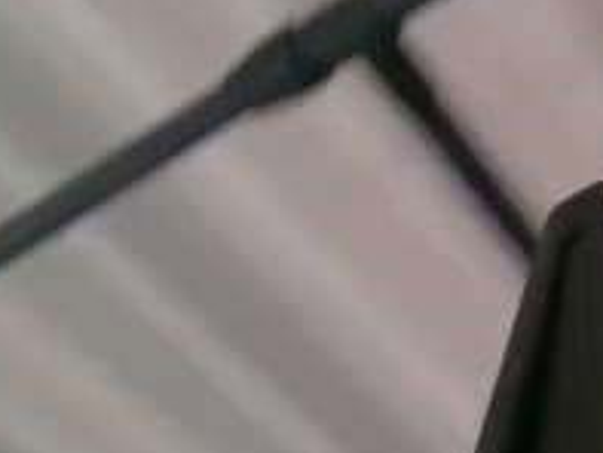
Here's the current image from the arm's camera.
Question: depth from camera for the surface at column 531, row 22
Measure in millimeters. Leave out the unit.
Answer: 1166

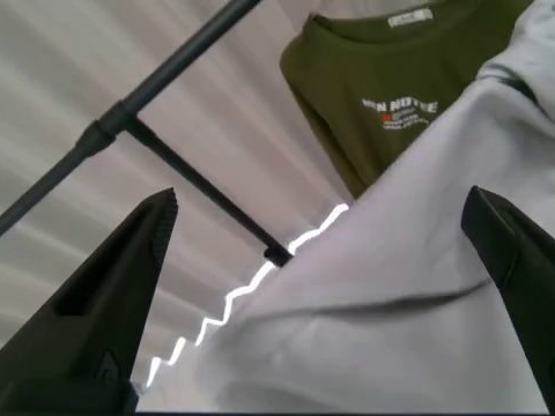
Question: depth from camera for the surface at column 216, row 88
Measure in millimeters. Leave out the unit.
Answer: 1213

